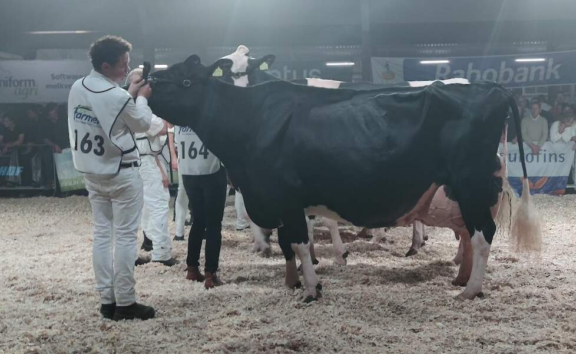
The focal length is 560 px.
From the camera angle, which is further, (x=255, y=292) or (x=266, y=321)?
(x=255, y=292)

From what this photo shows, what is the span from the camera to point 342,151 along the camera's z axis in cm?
419

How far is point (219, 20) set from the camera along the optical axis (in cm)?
1352

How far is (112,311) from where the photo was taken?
3891mm

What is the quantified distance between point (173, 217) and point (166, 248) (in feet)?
10.4

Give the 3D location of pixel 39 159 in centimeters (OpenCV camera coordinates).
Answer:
(-508, -35, 1143)

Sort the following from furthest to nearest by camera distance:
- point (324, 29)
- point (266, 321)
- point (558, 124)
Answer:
point (324, 29) → point (558, 124) → point (266, 321)

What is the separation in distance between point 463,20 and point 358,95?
9.99 metres

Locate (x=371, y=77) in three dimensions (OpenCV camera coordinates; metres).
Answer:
(1.76, -2.08, 11.73)

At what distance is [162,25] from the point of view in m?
13.6

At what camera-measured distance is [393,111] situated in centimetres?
426

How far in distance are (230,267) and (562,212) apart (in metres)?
5.65

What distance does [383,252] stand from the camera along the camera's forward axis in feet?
19.8

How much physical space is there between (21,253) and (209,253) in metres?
2.87

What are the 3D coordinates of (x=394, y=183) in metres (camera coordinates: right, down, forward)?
(0.80, 0.05, 4.19)

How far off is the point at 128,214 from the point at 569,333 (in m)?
2.90

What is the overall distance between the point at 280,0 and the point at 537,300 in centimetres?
1027

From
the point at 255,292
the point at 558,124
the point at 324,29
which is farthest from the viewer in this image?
the point at 324,29

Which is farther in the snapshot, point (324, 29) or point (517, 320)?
point (324, 29)

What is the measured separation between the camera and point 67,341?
343 centimetres

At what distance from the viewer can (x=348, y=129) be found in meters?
4.24

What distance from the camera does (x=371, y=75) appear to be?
1163cm

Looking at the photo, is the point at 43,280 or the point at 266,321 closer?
the point at 266,321
